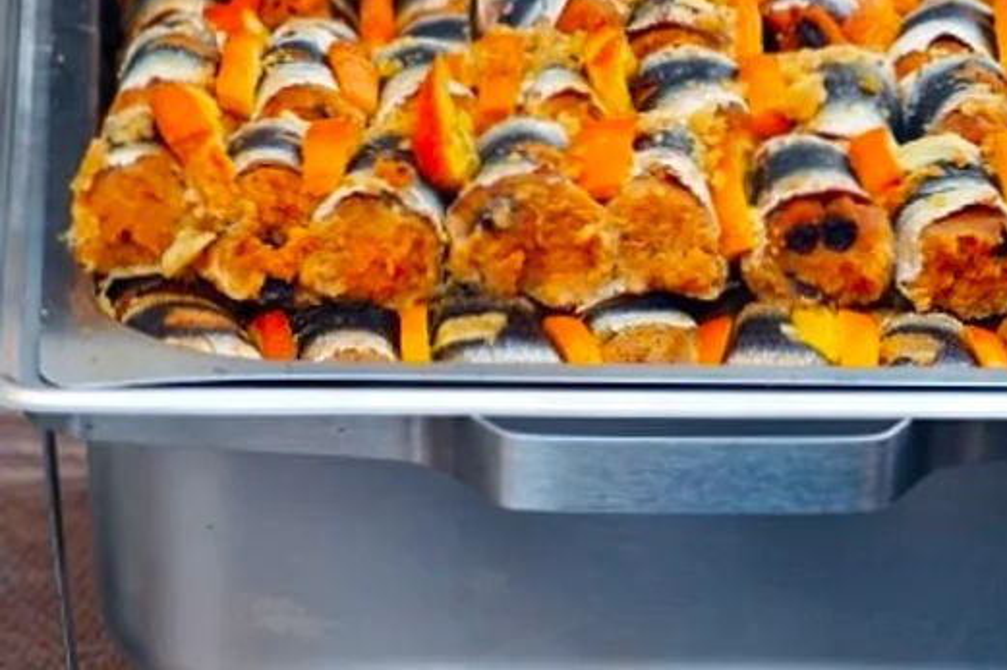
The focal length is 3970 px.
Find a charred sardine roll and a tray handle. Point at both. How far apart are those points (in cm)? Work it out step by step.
Charred sardine roll: at (530, 223), depth ≈ 102.4 cm
Tray handle: at (681, 464), depth ≈ 94.9 cm
Gap in the image plane ≈ 6.9 cm
Depth gap = 102.4 − 94.9 = 7.5 cm
Distance = √(gap in the image plane² + depth gap²) = √(6.9² + 7.5²) = 10.2 cm
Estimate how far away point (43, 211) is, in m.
1.022
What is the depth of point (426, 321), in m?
1.024
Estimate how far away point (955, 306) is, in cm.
103.8
